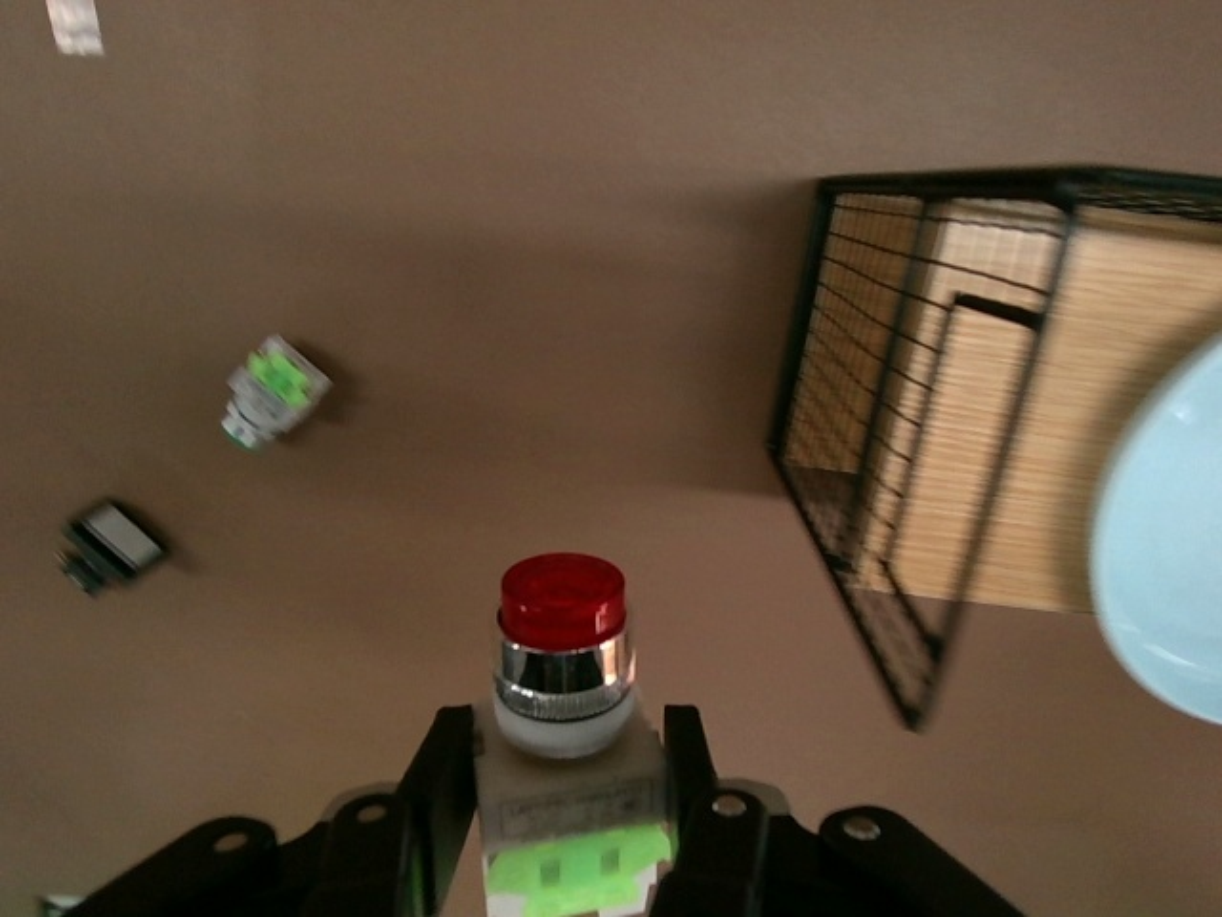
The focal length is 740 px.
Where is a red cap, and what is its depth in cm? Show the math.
Pixel: (562, 600)
Edges: (501, 602), (623, 602)
Size in pixels = 623 - 501 = 122 px
Physical size ≈ 2.2 cm
Distance = focal length × physical size / size in pixels = 740 × 2.2 / 122 = 13.3 cm
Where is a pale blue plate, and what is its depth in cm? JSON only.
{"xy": [1156, 539], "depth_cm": 27.9}
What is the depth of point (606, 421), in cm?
44.1
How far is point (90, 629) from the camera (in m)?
0.51
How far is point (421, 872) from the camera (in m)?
0.12
